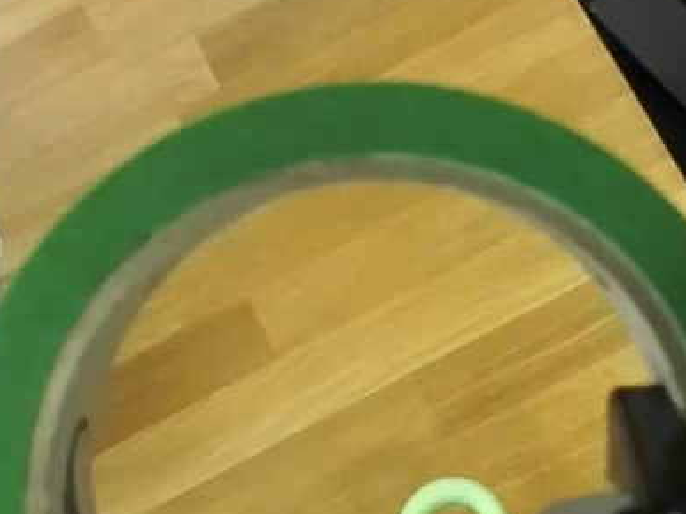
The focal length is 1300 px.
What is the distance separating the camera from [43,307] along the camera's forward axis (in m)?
0.152

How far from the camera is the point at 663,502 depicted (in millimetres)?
130

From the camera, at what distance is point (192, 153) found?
0.152 m

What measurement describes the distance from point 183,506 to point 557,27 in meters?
0.218

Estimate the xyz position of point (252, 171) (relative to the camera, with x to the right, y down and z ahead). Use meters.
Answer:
(-0.010, -0.010, 0.151)

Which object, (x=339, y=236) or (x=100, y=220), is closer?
(x=100, y=220)

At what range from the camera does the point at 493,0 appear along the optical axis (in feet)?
1.601

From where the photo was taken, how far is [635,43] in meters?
1.265

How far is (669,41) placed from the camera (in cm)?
125.8

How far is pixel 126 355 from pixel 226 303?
40 mm

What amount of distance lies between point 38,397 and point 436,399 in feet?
0.969

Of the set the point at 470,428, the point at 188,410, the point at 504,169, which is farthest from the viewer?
the point at 188,410

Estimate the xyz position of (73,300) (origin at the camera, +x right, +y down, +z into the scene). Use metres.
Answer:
(-0.030, 0.005, 0.152)

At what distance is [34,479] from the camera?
0.152 meters

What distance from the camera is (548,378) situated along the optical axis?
43.0 centimetres

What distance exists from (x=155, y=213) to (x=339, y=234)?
0.318m

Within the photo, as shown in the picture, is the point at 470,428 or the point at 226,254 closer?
the point at 470,428

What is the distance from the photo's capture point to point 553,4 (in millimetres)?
481

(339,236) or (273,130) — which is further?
(339,236)

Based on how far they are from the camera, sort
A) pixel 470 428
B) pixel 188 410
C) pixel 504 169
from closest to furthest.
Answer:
pixel 504 169, pixel 470 428, pixel 188 410

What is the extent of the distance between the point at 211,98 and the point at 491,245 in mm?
126

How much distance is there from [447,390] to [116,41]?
0.648 feet

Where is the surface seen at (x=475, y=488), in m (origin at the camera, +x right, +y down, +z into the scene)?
(0.043, 0.075, 0.414)
